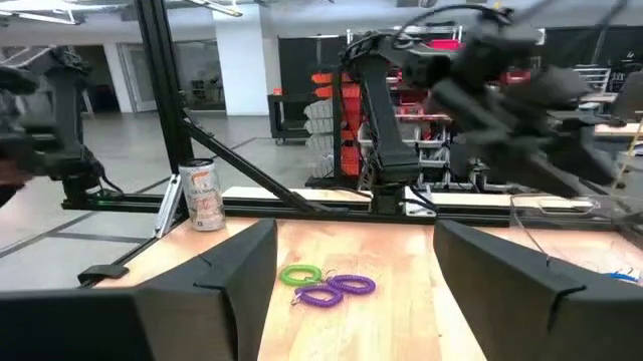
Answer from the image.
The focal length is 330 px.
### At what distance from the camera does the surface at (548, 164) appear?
Around 35.7 cm.

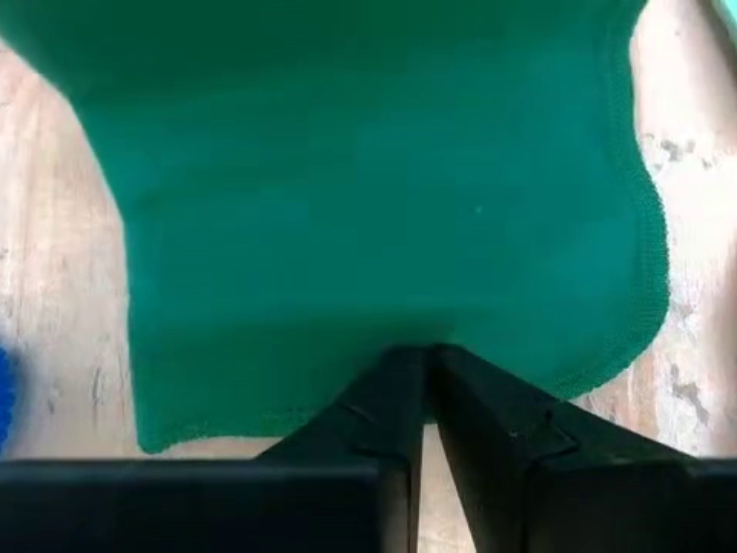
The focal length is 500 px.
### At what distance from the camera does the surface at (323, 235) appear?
Around 10.8 cm.

